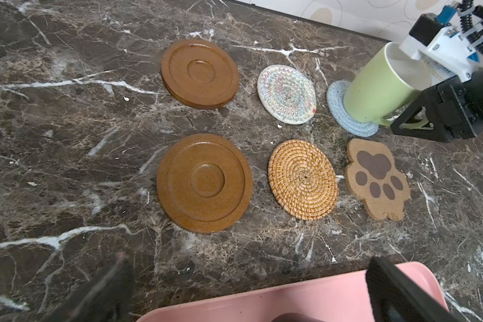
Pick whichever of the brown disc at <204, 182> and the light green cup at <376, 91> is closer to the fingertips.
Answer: brown disc
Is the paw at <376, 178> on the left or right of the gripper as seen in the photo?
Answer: right
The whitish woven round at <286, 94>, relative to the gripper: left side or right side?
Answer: right
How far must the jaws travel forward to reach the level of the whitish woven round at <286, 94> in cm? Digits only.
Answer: 30.4
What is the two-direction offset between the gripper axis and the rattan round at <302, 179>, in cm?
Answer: right by 7.3, down by 10.5
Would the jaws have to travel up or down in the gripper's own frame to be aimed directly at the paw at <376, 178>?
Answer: down
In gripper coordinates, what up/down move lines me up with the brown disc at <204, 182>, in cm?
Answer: down by 8.0
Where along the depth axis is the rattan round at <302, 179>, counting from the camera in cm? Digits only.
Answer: 32.4
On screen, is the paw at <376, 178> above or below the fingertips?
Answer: above
